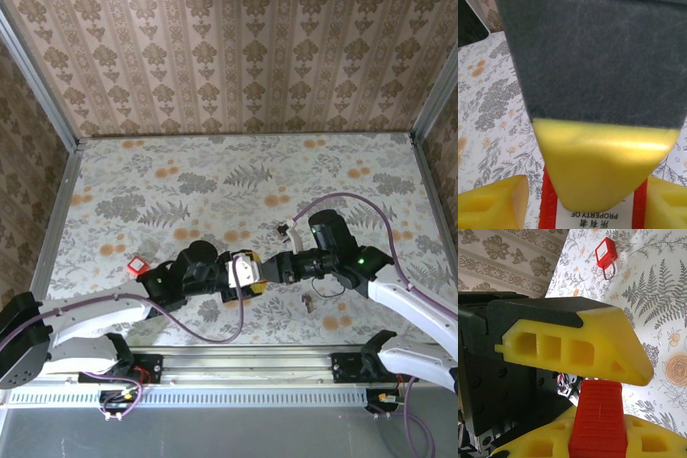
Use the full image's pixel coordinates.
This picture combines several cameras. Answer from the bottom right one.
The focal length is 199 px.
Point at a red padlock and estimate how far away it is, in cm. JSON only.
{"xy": [606, 252], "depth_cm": 37.5}
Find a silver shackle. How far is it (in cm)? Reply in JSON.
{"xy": [608, 270], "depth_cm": 39.3}
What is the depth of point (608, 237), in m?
0.383
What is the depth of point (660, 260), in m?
0.298
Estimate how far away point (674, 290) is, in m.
0.271
